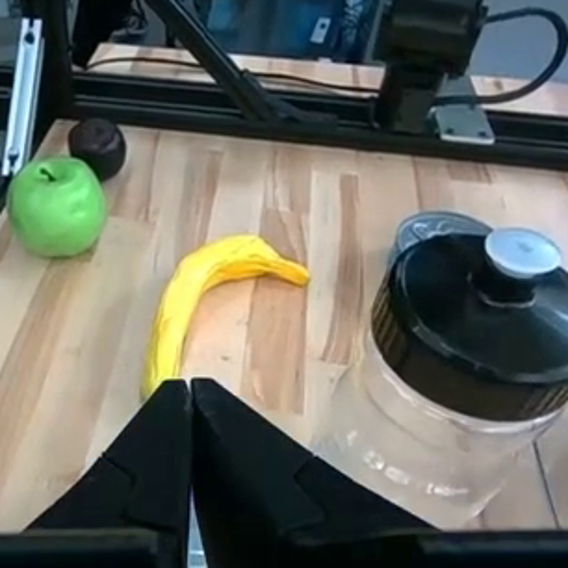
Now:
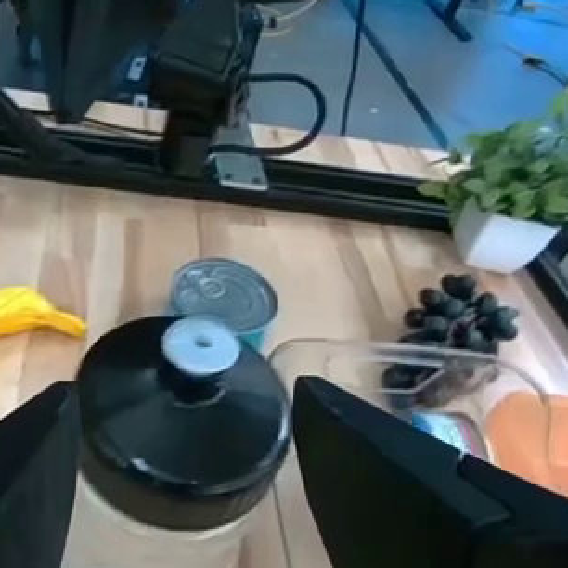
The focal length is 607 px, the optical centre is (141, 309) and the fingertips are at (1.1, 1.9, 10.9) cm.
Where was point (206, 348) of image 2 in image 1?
[528, 252]
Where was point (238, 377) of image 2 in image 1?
[552, 286]
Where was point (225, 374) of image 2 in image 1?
[545, 277]
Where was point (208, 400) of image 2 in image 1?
[523, 303]
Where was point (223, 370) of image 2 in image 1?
[546, 272]
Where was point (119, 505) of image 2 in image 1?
[420, 389]
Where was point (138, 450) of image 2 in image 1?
[449, 338]
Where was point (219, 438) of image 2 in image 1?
[532, 336]
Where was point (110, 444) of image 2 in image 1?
[422, 330]
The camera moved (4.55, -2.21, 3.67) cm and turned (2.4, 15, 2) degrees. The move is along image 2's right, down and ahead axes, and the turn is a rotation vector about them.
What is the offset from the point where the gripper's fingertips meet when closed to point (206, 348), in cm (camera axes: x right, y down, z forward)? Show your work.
In image 1: (528, 252)
Lens distortion: small
Without the rotation = (528, 252) rotated by (-2.4, -15, -2) degrees = (330, 273)
Parallax in x = 330 - 206 = 124 px
Pixels from centre = 330 - 141 = 189 px
Depth = (focal length * move right - pixels from centre * move ahead) / parallax = (607 * 4.55 - 189 * 3.67) / 124 = (2761.85 - 693.63) / 124 = 2068.22 / 124 = 16.7 cm
Right of the camera = (x - centre x) * depth / focal length = (206 - 141) * 16.7 / 607 = 1.8 cm
Down from the camera = (y - centre y) * depth / focal length = (348 - 309) * 16.7 / 607 = 1.1 cm
Offset = (right, down, depth) - fingertips = (1.8, 1.1, 16.7) - (1.1, 1.9, 10.9) = (0.7, -0.8, 5.8) cm
Would closing now pinch that exact spot? no
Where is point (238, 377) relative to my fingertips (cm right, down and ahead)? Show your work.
In image 1: (552, 286)
Lens distortion: small
Without the rotation = (552, 286) rotated by (-2.4, -15, -2) degrees = (350, 303)
Parallax in x = 350 - 238 = 112 px
Pixels from centre = 350 - 141 = 209 px
Depth = (focal length * move right - pixels from centre * move ahead) / parallax = (607 * 4.55 - 209 * 3.67) / 112 = (2761.85 - 767.03) / 112 = 1994.82 / 112 = 17.8 cm
Right of the camera = (x - centre x) * depth / focal length = (238 - 141) * 17.8 / 607 = 2.8 cm
Down from the camera = (y - centre y) * depth / focal length = (377 - 309) * 17.8 / 607 = 2.0 cm
Offset = (right, down, depth) - fingertips = (2.8, 2.0, 17.8) - (1.1, 1.9, 10.9) = (1.7, 0.1, 6.9) cm
Would closing now pinch that exact spot? no
